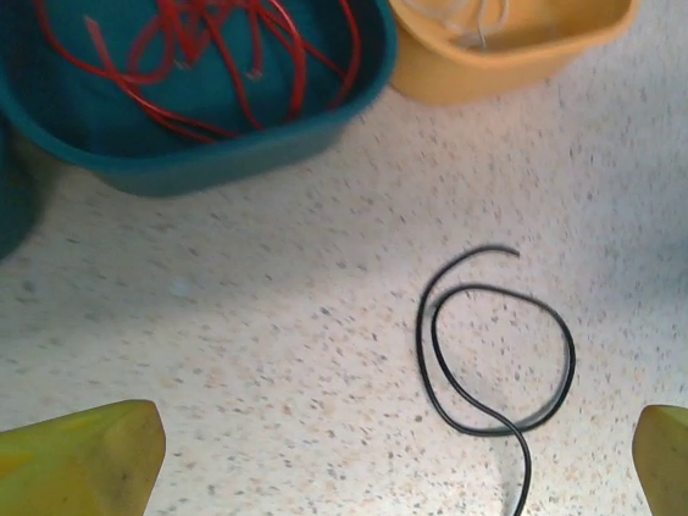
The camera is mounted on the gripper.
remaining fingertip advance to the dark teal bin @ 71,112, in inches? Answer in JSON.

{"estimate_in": 6.5}

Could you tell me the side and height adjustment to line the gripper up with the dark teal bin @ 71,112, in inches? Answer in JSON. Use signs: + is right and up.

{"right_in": -6.3, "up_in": 1.2}

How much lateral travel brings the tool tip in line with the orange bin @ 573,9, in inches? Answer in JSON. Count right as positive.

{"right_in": 4.5}

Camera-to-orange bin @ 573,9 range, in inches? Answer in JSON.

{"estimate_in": 12.2}

